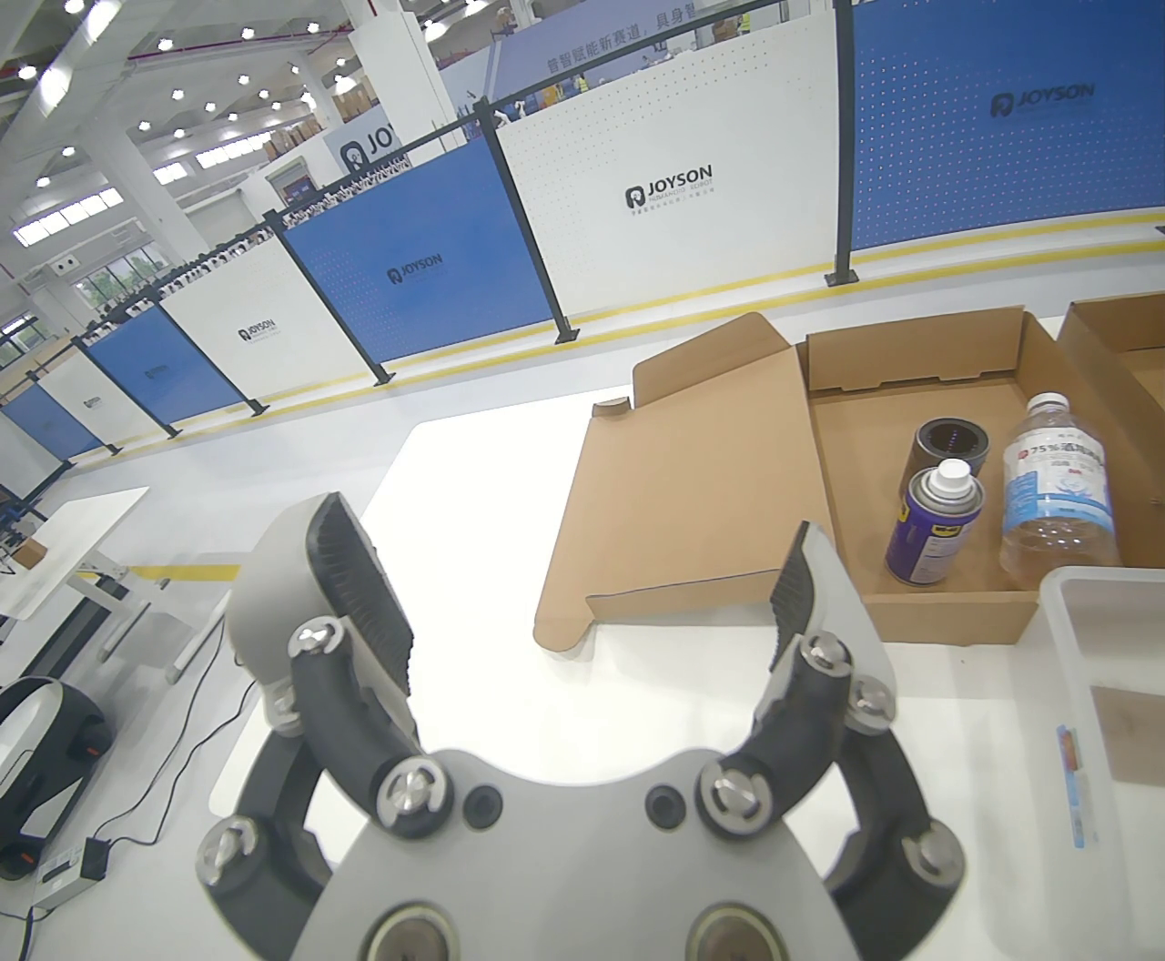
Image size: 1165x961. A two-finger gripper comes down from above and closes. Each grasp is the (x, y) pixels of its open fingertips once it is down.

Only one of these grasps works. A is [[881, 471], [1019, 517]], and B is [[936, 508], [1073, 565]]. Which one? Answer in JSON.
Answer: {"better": "A", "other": "finger_hits_object"}

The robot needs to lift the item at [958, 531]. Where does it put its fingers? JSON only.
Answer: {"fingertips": [[899, 462], [986, 550]]}

